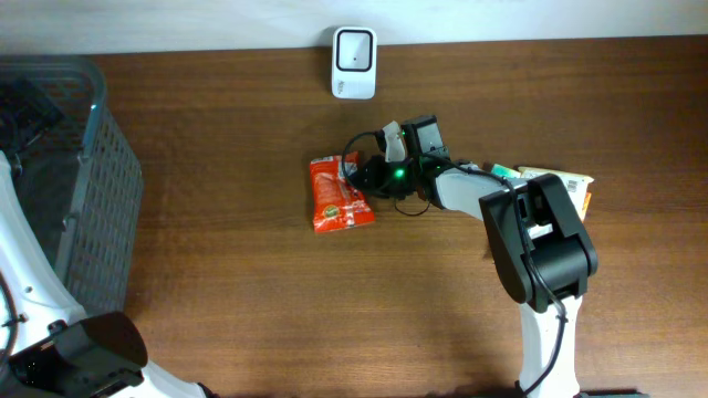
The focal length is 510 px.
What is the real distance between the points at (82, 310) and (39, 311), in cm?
4.5
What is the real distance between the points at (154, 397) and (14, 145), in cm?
32.8
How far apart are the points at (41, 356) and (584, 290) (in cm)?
55.7
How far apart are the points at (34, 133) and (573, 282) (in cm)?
64.8
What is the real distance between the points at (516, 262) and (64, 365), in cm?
45.0
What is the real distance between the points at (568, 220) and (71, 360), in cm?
49.7
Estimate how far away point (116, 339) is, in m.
0.457
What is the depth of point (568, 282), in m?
0.551
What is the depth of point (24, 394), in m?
0.414
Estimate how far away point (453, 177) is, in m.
0.712
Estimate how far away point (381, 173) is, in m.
0.887
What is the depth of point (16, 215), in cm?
44.0
